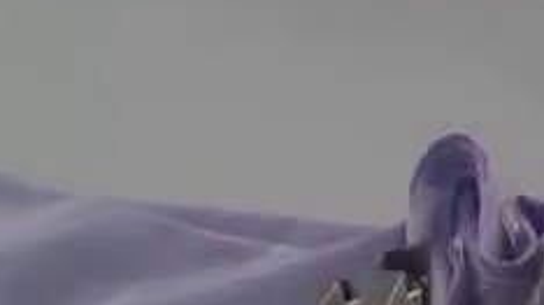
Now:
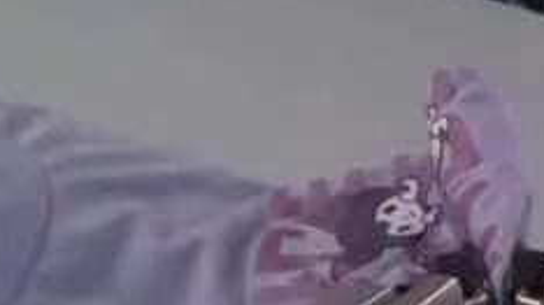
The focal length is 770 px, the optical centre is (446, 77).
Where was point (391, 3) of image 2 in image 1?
out of view
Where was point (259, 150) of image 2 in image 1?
[313, 130]
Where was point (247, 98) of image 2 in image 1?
[298, 82]
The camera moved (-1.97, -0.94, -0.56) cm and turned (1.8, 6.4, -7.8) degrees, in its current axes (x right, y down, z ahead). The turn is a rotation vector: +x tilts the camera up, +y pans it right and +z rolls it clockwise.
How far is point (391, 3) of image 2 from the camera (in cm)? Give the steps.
Match in image 1: out of view, so can't triangulate
Estimated depth ≈ 55.9 cm
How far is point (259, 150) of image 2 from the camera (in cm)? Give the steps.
Match in image 1: (313, 130)
Lens distortion: small
Corrected for the turn = (313, 130) rotated by (-1.8, -6.4, 7.8) degrees = (214, 131)
Shift in x = 214 − 259 = -45 px
Pixels from centre = 214 − 446 = -232 px
Depth = (focal length × move right − pixels from centre × move ahead) / shift = (770 × (-1.97) − (-232) × (-0.56)) / (-45) = (-1516.9 − 129.92) / (-45) = -1646.82 / (-45) = 36.6 cm
